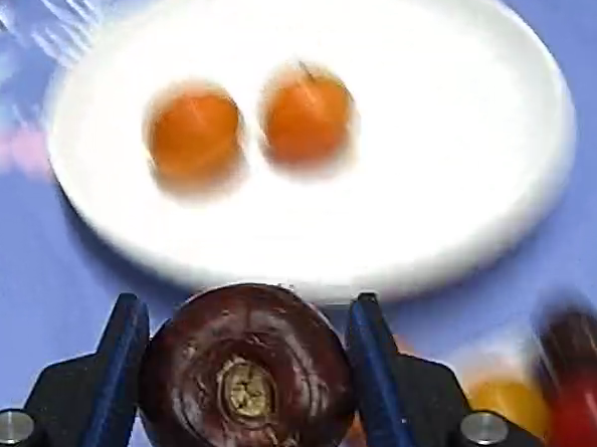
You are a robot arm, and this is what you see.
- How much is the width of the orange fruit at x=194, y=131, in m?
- approximately 0.041 m
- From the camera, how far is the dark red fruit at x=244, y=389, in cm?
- approximately 10.5 cm
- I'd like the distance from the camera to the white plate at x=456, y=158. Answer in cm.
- approximately 28.4 cm
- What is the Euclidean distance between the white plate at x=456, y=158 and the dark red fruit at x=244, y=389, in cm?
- approximately 20.9 cm
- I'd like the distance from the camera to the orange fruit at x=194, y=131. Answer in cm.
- approximately 26.6 cm
